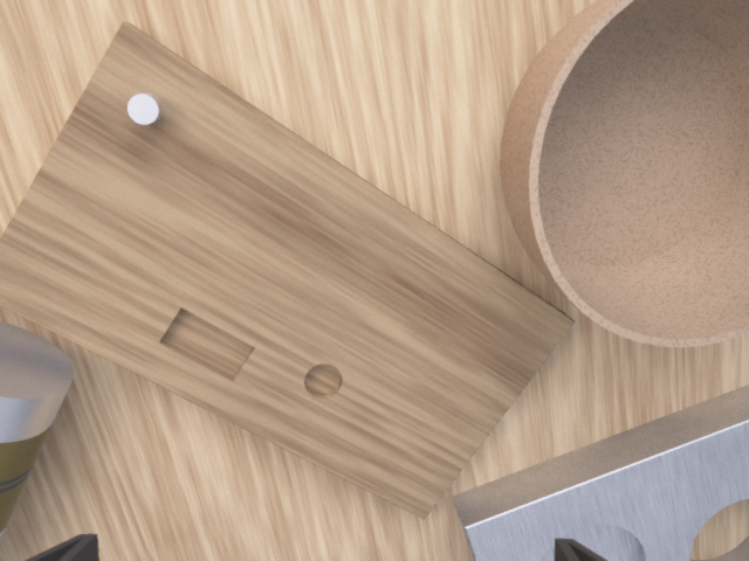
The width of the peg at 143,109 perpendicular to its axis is 0.3 in.
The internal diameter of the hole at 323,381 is 0.5 in.
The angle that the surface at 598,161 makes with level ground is 0°.
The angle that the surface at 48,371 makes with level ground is 90°.
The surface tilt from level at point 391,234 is 0°.
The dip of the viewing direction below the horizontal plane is 71°.
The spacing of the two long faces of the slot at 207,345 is 0.6 in.
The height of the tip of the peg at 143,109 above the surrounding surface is 0.3 in.
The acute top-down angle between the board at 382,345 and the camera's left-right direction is 34°.
